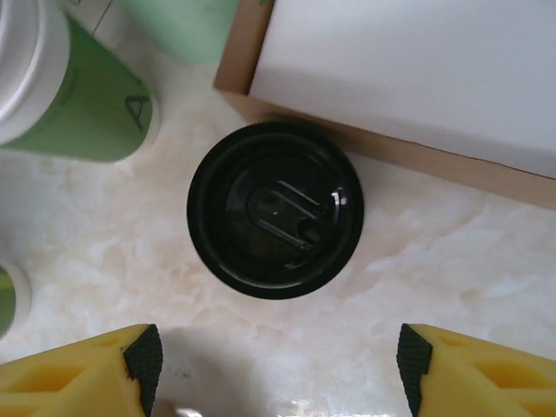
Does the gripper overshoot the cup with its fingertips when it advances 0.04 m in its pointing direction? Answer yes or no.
No.
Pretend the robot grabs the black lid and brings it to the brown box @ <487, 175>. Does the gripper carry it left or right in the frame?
right
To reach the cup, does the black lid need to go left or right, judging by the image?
left
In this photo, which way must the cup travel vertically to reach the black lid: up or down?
down
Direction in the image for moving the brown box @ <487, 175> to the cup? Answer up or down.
up
